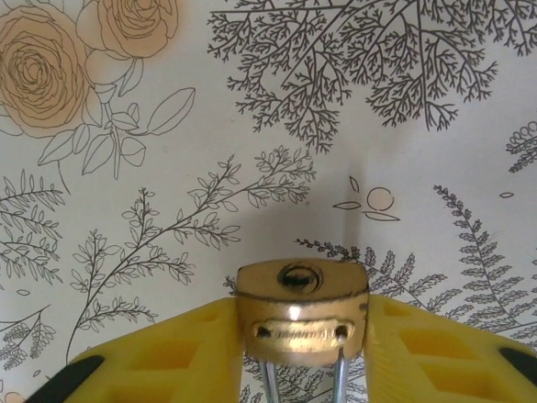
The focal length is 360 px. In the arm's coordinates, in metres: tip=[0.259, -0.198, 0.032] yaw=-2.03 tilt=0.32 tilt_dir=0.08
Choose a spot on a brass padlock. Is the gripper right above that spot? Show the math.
Brass padlock: pixel (302, 297)
Where the gripper would land: (300, 314)
Gap right in the image ≈ 0.003 m
Gap up in the image ≈ 0.014 m
Image right, in the arm's axes = (cos(yaw), sin(yaw)) = (cos(-2.03), sin(-2.03)) = (-0.443, -0.896)
Image up, in the arm's axes = (-sin(yaw), cos(yaw)) = (0.896, -0.443)
Move = gap right × image right + gap up × image up = 0.003 × (-0.443, -0.896) + 0.014 × (0.896, -0.443) = (0.011, -0.009) m
Goal = tip + move = (0.259, -0.198) + (0.011, -0.009) = (0.270, -0.207) m
Length of the move = √(0.011² + (-0.009)²) = 0.014 m
Lined up (within 0.02 m)? 0.014 < 0.02, so yes
